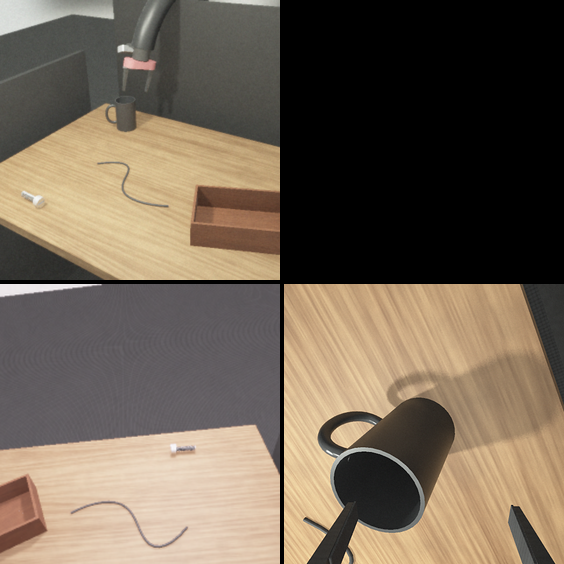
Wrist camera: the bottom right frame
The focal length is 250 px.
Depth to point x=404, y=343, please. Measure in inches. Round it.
9 in

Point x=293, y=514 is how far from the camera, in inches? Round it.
16 in

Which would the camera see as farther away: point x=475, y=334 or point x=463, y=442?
point x=463, y=442

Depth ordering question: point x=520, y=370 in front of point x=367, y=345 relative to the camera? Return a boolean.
true

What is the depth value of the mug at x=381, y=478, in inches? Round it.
9 in

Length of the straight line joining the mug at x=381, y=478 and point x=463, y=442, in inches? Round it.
4 in

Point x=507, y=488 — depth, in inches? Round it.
10 in

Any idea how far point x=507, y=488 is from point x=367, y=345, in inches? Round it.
8 in

